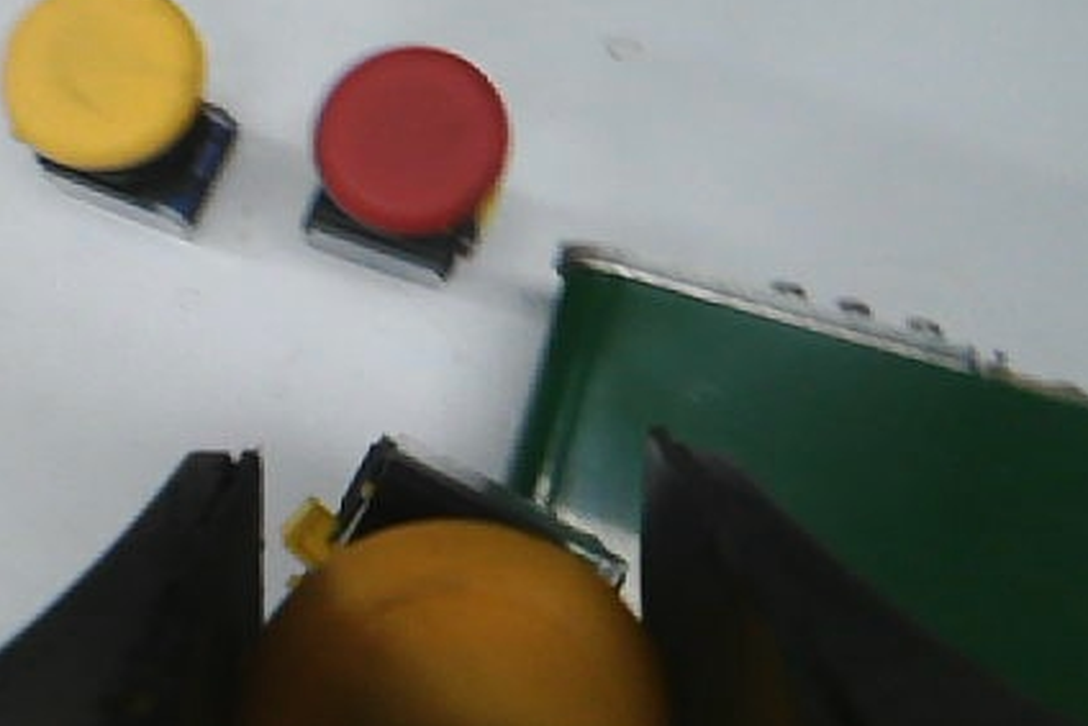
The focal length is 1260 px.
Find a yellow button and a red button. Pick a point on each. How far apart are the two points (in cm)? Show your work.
Yellow button: at (106, 62), depth ≈ 23.7 cm
Red button: at (414, 126), depth ≈ 23.9 cm
Gap in the image plane ≈ 5.9 cm
Depth gap = 23.9 − 23.7 = 0.2 cm
Straight-line distance = √(gap in the image plane² + depth gap²) = √(5.9² + 0.2²) = 5.9 cm
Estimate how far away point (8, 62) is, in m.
0.237
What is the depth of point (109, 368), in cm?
29.9
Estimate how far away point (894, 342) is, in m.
0.243
